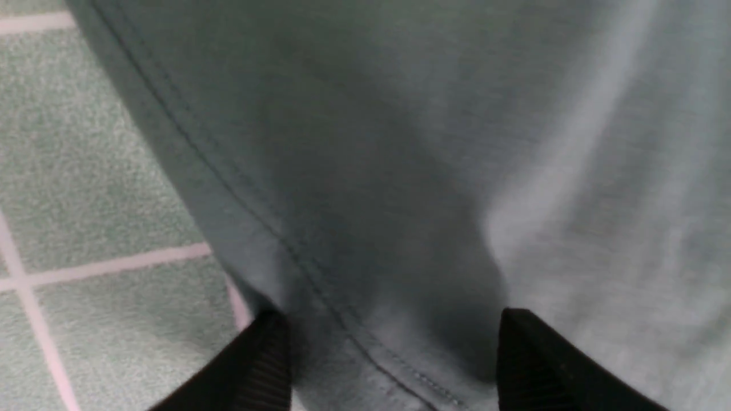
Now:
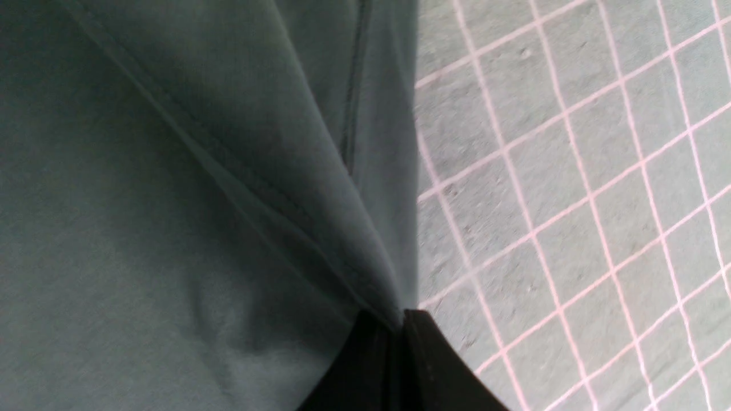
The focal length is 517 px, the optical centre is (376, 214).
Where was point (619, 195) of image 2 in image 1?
out of view
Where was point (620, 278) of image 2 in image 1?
out of view
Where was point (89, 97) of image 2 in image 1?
out of view
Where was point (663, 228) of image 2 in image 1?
out of view
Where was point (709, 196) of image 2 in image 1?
out of view
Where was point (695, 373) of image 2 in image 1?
out of view
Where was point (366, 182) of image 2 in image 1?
out of view
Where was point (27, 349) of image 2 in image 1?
out of view
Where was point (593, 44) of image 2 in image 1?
out of view
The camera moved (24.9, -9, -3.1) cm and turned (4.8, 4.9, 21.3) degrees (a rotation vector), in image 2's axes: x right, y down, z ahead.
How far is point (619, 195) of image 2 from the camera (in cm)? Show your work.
Same point in image 1: out of view, so can't triangulate
Depth ≈ 29.2 cm
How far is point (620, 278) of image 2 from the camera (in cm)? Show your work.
Same point in image 1: out of view, so can't triangulate
Depth ≈ 30.3 cm
